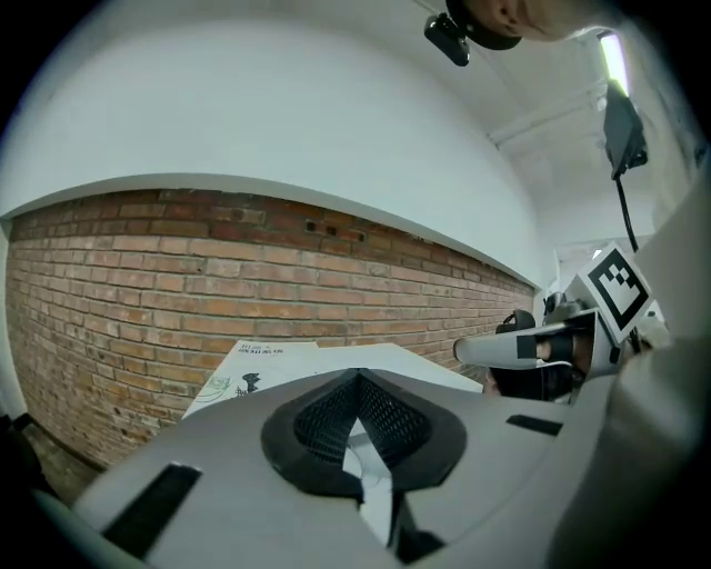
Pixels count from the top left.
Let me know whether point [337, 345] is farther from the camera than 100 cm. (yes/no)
no
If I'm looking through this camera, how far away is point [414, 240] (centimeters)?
approx. 74.9 cm
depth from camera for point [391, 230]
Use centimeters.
approx. 69.6 cm
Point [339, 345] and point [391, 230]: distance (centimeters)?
approx. 51.5 cm
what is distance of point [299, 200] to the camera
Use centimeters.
approx. 48.2 cm
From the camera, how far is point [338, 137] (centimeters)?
approx. 44.4 cm
